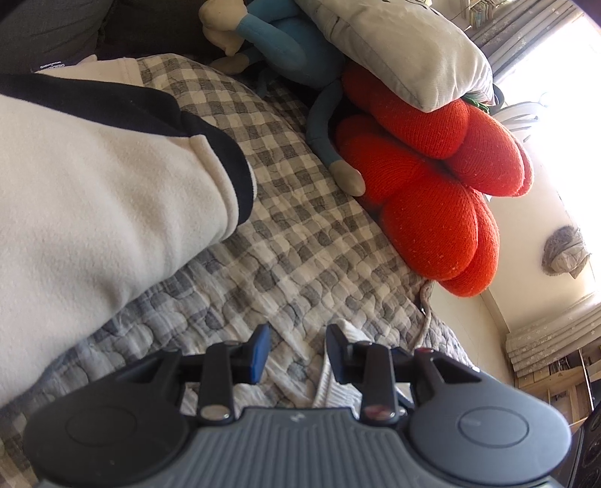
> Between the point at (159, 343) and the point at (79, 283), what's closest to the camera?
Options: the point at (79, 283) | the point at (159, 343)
the point at (79, 283)
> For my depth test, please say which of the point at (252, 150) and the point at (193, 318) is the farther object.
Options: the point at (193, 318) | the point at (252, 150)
the point at (252, 150)
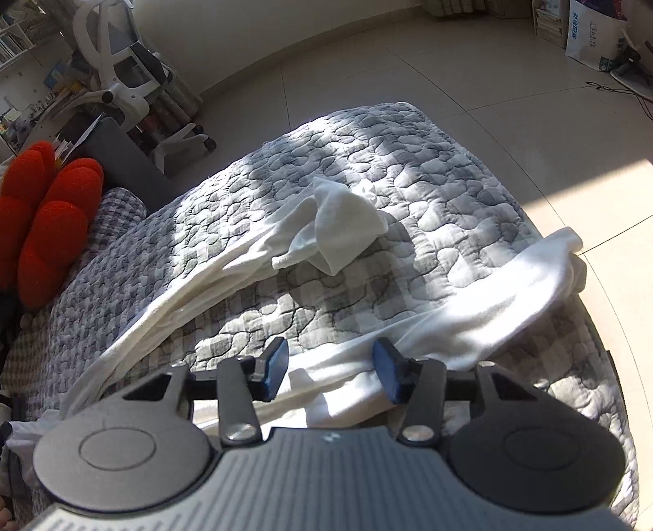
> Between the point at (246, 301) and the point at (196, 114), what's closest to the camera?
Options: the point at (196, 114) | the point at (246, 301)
the point at (246, 301)
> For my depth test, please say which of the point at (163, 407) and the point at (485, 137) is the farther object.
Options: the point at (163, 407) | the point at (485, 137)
the point at (485, 137)
